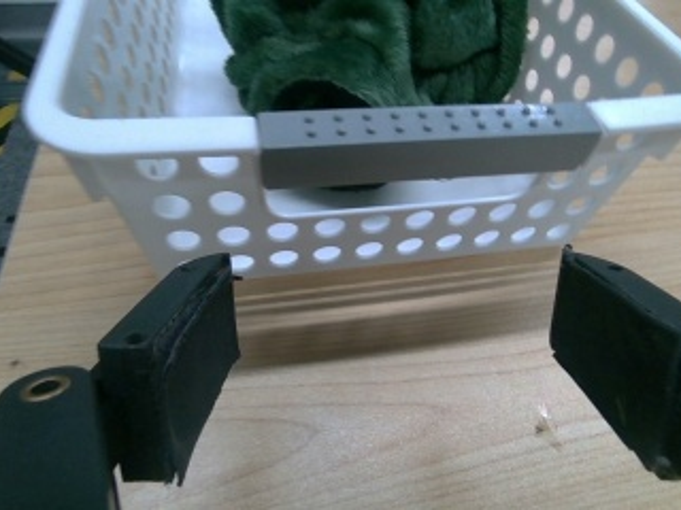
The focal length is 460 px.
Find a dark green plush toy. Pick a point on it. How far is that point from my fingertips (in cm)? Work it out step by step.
Where the fingertips would meet: pixel (386, 285), depth: about 11.4 cm
Dark green plush toy: pixel (328, 54), depth: about 16.8 cm
Ahead = object depth - fingertip depth = 16.8 - 11.4 = 5.4 cm
Right of the fingertips: about -1.6 cm
Down from the fingertips: about -8.1 cm
Straight-line distance = sqrt(ahead^2 + right^2 + down^2) = sqrt(5.4^2 + (-1.6)^2 + (-8.1)^2) = 9.9 cm
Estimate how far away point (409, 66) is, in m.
0.178
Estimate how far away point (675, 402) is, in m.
0.068
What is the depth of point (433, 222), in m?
0.148
